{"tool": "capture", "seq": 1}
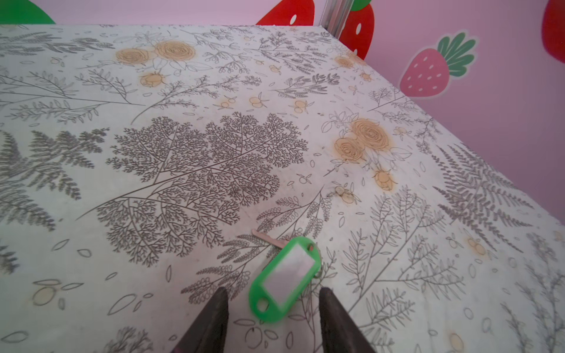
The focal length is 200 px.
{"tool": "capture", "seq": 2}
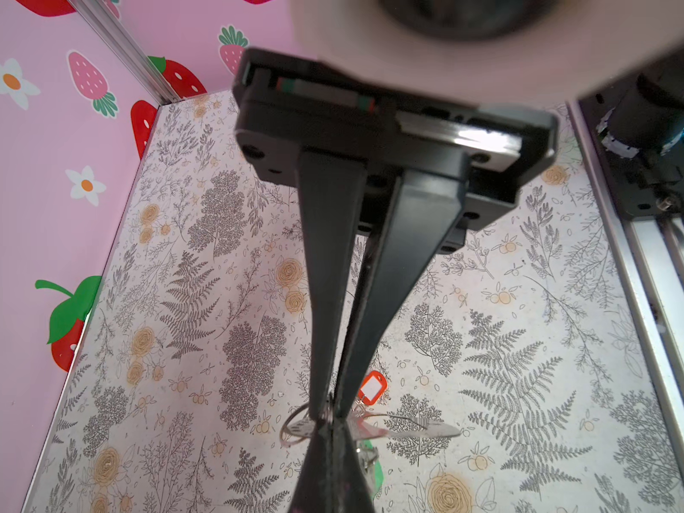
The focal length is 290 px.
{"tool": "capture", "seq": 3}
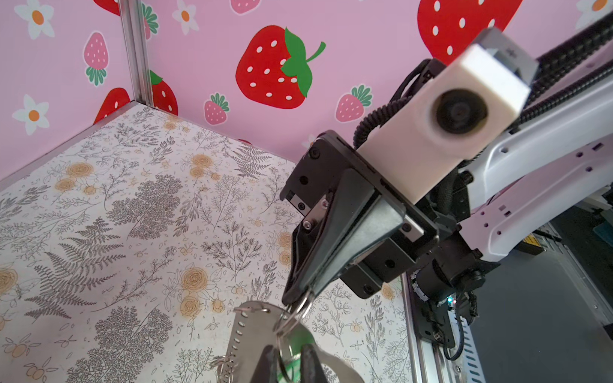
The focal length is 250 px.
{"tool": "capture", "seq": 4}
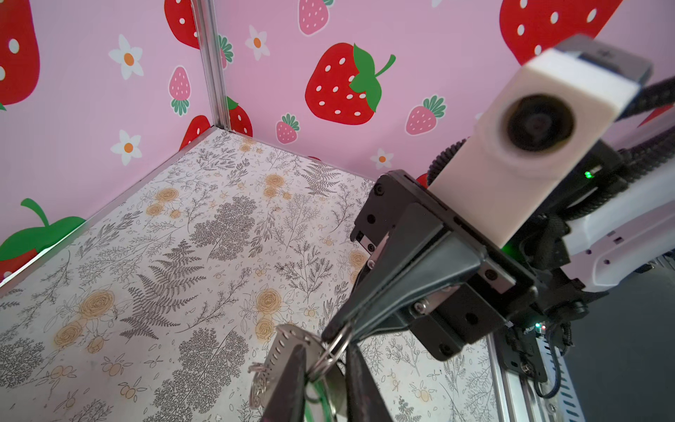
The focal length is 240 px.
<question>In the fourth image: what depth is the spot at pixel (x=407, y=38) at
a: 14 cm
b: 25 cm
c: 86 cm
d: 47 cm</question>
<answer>d</answer>
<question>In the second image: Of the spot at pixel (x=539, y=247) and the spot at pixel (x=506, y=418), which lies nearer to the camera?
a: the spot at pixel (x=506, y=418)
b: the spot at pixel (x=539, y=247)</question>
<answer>a</answer>
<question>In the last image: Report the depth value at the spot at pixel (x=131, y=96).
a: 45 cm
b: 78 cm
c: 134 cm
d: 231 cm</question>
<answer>a</answer>
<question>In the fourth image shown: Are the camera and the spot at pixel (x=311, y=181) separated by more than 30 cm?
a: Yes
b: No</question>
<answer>a</answer>
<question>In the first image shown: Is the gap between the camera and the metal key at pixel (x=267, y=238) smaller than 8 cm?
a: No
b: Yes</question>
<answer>a</answer>
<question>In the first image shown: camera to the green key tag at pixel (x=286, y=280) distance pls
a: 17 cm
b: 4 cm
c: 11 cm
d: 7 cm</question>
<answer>c</answer>
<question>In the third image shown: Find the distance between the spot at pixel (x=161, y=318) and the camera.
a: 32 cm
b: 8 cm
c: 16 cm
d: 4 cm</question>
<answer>a</answer>
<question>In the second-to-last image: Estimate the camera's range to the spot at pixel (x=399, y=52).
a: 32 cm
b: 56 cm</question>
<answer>b</answer>
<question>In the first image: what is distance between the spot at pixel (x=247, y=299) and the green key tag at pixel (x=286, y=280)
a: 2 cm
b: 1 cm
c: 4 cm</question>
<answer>a</answer>
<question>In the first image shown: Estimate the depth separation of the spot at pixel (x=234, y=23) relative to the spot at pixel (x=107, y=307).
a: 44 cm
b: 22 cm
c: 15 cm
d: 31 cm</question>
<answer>b</answer>
